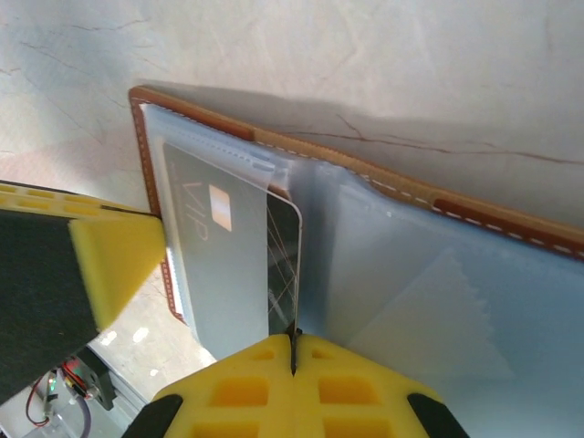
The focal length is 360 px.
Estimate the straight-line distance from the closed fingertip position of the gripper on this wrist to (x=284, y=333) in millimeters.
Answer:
7

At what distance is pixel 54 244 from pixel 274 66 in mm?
74

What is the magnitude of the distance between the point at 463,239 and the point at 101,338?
29.1cm

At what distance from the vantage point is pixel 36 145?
186 millimetres

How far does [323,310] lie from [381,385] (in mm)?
30

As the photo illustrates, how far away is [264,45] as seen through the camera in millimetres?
82

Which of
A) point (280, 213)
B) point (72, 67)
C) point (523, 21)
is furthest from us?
point (72, 67)

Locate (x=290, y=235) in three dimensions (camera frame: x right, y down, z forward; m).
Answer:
(0.001, 0.004, 0.082)

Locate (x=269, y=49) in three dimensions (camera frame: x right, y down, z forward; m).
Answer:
(-0.004, -0.039, 0.081)

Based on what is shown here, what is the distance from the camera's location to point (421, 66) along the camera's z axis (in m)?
0.065

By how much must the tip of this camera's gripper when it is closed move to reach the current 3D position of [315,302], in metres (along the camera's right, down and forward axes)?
(0.006, -0.013, 0.002)

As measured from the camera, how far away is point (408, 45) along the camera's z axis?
0.211 feet

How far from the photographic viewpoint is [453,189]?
0.232 ft

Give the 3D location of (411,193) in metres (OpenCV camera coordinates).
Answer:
(0.025, -0.005, 0.071)

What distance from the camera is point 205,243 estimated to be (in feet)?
0.362

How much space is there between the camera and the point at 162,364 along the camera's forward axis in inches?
8.63

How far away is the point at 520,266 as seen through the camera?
0.061m

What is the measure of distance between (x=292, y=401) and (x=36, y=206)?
9.6cm

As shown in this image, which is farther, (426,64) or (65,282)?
(65,282)

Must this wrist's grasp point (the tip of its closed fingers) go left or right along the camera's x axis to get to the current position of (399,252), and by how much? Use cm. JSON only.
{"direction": "right", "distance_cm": 2.1}

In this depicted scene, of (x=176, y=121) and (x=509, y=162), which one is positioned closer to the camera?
(x=509, y=162)

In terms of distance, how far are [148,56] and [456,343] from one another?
11.1 centimetres

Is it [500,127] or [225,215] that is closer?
[500,127]

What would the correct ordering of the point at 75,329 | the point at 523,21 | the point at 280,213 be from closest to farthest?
the point at 523,21, the point at 280,213, the point at 75,329

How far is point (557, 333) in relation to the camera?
6.2 cm

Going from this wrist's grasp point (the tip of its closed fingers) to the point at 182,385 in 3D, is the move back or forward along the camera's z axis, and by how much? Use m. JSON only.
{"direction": "back", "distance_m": 0.027}

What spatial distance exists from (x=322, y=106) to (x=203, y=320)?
92mm
